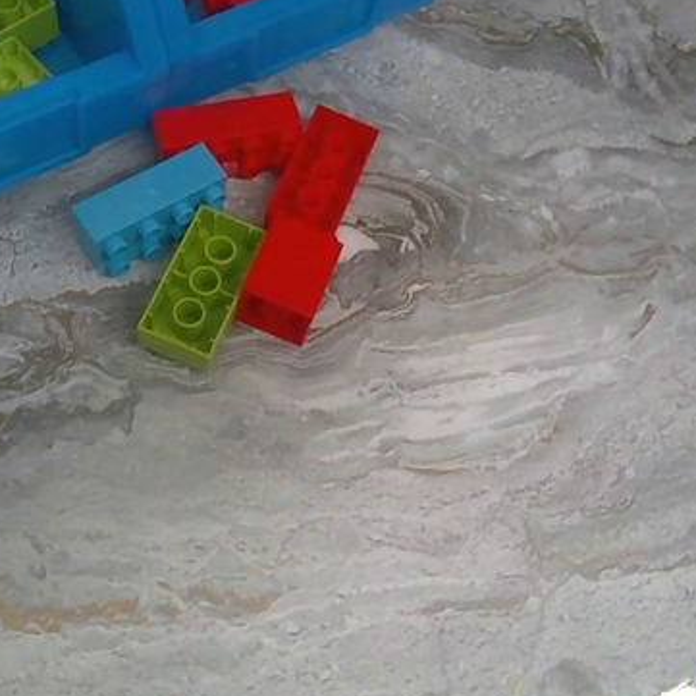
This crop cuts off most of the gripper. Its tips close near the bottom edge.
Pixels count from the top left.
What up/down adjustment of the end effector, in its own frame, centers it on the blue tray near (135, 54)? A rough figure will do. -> 0.06 metres up
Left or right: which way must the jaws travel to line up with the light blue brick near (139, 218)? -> left
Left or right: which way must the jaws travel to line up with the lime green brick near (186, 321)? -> left
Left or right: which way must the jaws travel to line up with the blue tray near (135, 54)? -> left
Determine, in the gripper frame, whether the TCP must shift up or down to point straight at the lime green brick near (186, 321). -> down
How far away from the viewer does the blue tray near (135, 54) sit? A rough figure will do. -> 0.30 metres
